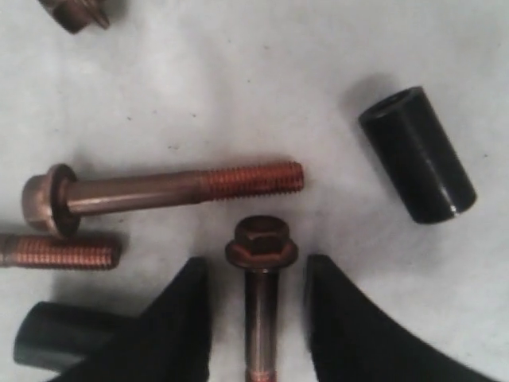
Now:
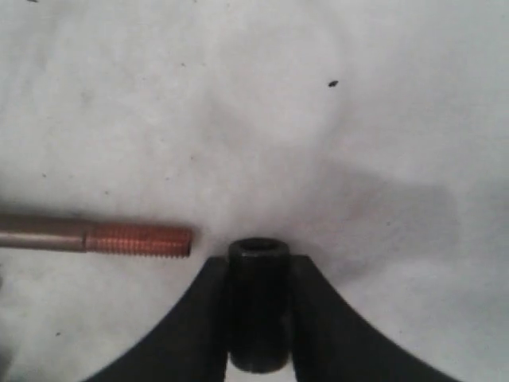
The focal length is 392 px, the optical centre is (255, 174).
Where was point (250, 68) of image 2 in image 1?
out of view
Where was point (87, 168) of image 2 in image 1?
[169, 100]
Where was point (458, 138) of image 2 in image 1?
out of view
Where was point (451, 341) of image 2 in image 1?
out of view
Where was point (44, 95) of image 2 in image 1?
[100, 36]
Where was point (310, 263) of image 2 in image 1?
on the gripper
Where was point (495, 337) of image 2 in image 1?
out of view
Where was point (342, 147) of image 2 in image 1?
out of view
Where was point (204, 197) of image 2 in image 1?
[297, 91]
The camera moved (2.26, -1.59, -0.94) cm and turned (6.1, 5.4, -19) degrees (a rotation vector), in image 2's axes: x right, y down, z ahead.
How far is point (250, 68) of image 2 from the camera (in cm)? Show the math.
Match in image 1: out of view, so can't triangulate
Depth by eye ≈ 12.0 cm
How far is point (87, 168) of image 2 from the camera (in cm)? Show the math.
Match in image 1: (169, 100)
Lens distortion: small
Corrected for the turn = (169, 100) rotated by (-6.1, -5.4, 19) degrees = (154, 111)
Shift in x = 154 - 87 = 67 px
Pixels from centre = 154 - 255 = -101 px
Depth = (focal length * move right - pixels from centre * move ahead) / shift = (392 * 2.26 - (-101) * (-0.94)) / 67 = (885.92 - 94.94) / 67 = 790.98 / 67 = 11.8 cm
